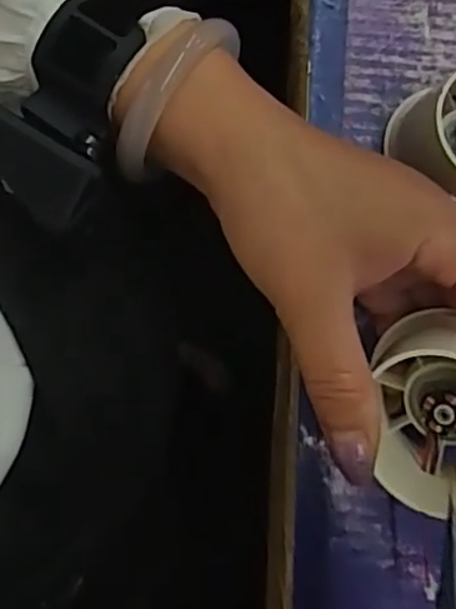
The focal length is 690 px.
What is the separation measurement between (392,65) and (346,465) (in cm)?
17.1

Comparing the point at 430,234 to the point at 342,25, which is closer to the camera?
the point at 430,234

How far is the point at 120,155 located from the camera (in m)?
0.25

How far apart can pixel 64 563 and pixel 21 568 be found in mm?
19

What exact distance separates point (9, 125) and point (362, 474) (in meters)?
0.17

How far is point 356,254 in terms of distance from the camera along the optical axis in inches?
8.78

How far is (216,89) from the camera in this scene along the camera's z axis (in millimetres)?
227

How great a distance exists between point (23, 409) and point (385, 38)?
22.6 centimetres

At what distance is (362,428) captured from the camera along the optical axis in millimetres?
230

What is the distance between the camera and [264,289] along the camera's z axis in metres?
0.23

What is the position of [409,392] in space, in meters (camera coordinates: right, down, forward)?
(0.063, 0.027, 0.260)

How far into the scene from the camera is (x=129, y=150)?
0.25 meters

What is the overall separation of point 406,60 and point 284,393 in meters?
0.15

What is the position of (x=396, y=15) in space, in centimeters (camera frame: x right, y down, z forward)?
(7.7, -13.0, 29.8)

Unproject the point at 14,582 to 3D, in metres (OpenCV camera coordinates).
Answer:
(-0.095, 0.117, 0.336)

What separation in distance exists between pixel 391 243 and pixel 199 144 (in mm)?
70

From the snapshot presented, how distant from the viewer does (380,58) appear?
0.977ft

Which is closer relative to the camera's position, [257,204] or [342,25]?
[257,204]

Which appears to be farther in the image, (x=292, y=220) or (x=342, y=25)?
(x=342, y=25)

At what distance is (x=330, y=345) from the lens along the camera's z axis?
22.5cm

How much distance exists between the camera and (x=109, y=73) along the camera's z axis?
23.6 centimetres
